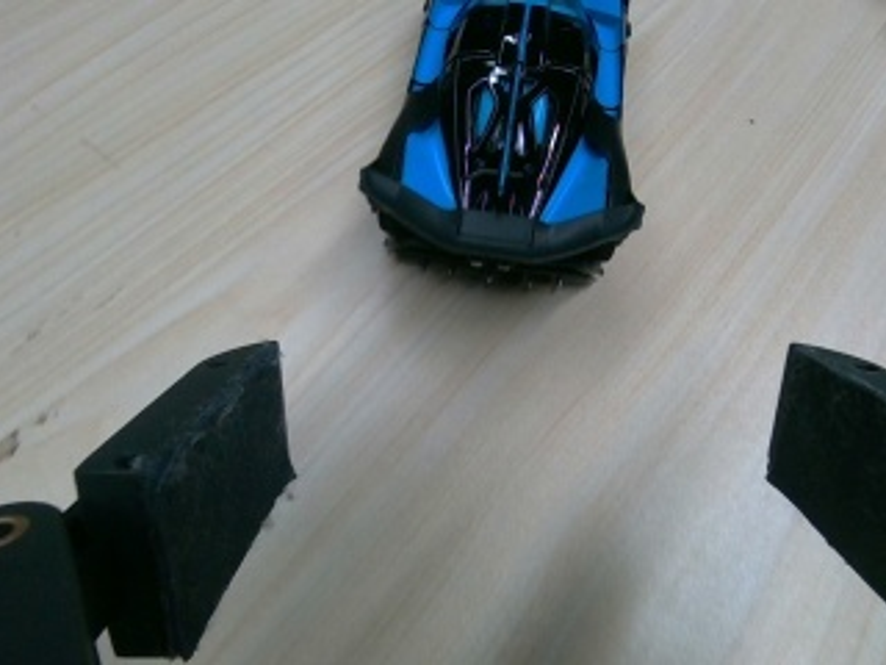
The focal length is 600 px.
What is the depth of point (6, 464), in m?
0.14
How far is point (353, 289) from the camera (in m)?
0.17
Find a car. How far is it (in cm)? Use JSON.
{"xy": [502, 200], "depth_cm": 15.0}
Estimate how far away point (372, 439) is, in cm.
14.9
